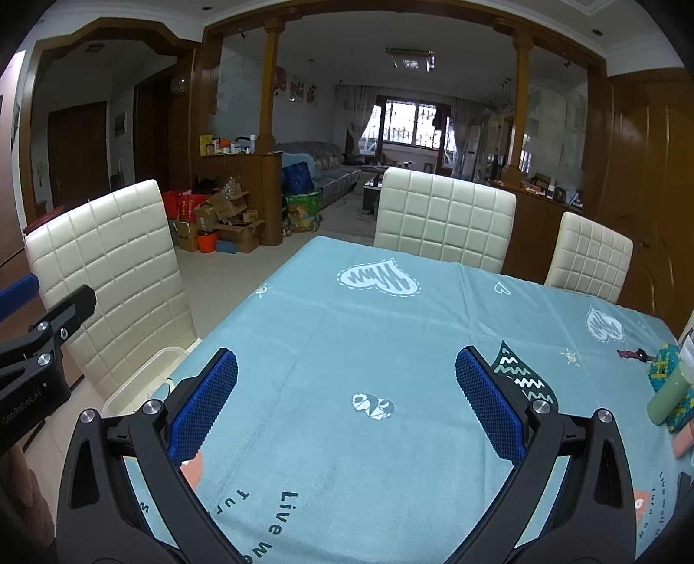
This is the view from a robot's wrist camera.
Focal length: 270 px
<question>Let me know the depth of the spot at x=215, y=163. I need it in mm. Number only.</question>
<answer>2170</answer>
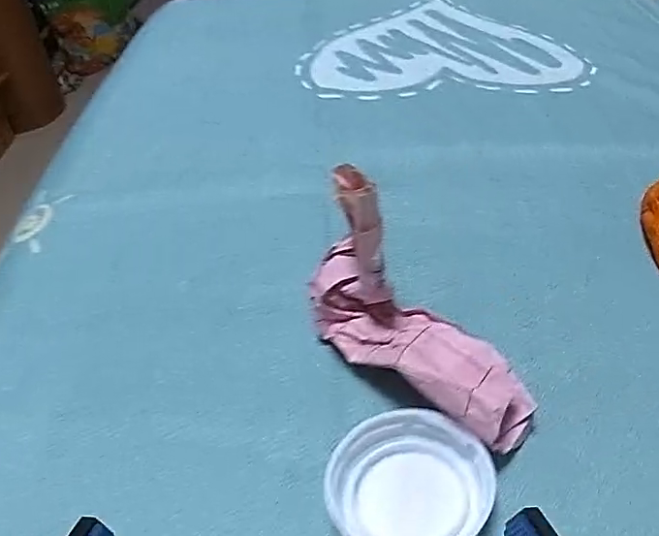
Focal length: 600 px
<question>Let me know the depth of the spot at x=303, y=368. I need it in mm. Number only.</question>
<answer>174</answer>
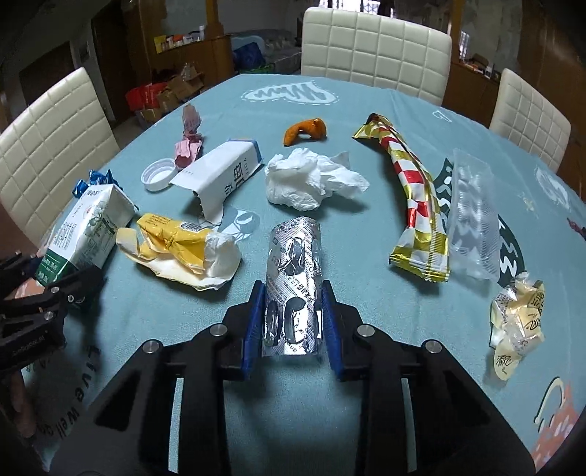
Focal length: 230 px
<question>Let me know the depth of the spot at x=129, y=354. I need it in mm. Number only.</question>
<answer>100</answer>
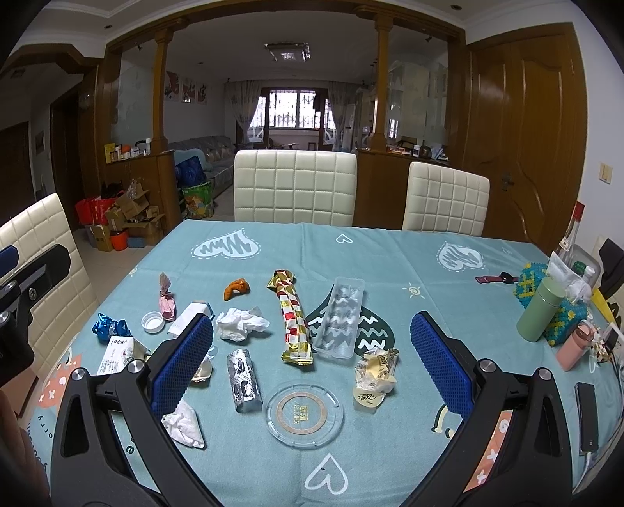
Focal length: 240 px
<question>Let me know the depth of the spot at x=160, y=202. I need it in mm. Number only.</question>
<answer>2027</answer>
